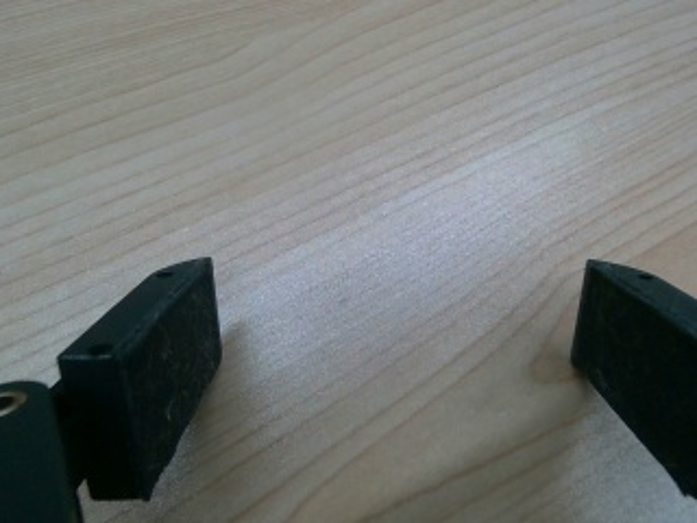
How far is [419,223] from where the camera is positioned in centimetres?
12.2

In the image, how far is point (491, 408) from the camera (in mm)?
100

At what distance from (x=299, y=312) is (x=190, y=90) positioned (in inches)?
3.18

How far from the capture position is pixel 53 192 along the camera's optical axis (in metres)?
0.12

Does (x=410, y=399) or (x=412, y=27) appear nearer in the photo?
(x=410, y=399)

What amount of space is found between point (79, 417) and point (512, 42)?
0.16 m

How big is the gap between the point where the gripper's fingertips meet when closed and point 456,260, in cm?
1.8

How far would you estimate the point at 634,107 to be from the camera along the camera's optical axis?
0.14 m

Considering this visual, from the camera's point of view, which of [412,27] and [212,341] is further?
[412,27]

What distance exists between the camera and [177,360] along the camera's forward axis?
7.4 centimetres

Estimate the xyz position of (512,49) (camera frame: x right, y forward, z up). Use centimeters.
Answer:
(5.4, 15.5, 7.0)

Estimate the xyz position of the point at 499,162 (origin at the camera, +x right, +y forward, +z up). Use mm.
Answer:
(42, 132, 28)

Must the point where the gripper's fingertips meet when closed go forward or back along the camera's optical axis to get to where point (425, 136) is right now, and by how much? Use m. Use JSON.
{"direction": "forward", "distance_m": 0.022}

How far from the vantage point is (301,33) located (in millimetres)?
157

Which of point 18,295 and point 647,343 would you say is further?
point 18,295

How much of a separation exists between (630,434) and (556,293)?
1.32 inches

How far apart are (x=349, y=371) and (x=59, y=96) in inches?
4.72

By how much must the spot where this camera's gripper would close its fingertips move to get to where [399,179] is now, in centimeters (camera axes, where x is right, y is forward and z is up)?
(0.4, 1.5, 3.0)

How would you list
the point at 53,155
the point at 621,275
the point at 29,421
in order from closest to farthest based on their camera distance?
1. the point at 29,421
2. the point at 621,275
3. the point at 53,155

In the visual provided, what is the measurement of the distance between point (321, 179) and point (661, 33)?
131 mm

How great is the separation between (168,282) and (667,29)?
0.18m

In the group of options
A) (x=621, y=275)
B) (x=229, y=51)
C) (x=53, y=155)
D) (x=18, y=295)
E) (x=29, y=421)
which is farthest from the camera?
(x=229, y=51)

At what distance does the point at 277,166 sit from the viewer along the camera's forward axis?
13.0cm

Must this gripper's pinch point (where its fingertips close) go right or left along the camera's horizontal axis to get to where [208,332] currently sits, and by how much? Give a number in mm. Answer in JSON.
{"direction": "left", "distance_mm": 36}

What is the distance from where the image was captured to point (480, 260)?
0.12 m

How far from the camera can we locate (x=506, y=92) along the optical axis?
145 mm

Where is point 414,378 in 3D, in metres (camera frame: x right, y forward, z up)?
(0.014, 0.103, -0.025)
